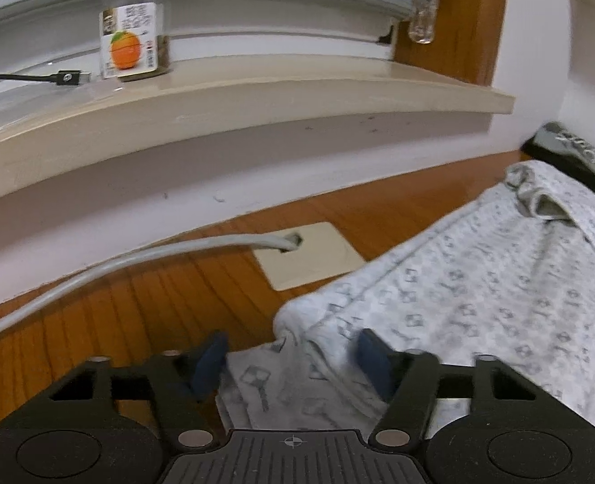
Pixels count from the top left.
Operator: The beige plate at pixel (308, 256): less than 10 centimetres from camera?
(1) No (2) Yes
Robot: 1
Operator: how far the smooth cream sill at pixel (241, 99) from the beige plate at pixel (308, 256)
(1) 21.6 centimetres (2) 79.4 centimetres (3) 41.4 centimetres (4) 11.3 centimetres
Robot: 4
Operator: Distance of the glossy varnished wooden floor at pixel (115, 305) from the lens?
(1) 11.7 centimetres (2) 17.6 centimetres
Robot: 2
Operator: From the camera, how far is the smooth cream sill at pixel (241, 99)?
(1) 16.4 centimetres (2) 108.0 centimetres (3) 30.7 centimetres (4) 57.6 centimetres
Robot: 1
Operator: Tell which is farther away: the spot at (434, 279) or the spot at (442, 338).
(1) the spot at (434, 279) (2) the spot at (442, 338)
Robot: 1
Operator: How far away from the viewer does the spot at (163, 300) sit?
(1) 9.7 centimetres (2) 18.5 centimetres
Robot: 2
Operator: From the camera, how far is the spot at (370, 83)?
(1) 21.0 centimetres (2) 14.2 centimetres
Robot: 1
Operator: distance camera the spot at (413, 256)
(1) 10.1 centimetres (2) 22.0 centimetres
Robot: 2
